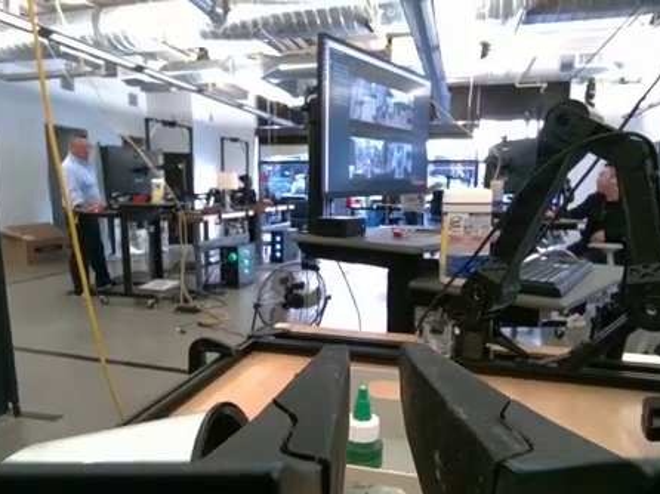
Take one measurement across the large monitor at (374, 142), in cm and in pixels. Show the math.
Actual size ~ 39.2 cm
Edges: (374, 55), (374, 194)
Size in the image = 194 - 55 = 139 px
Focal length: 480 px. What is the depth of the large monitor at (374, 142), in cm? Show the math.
Distance from the camera = focal length * actual size / size in the image = 480 * 39.2 / 139 = 135.4 cm
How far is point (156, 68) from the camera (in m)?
4.834
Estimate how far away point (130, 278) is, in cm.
427.9
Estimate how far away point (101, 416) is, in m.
2.243
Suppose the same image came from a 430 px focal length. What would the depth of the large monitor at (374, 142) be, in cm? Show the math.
Distance from the camera = focal length * actual size / size in the image = 430 * 39.2 / 139 = 121.3 cm
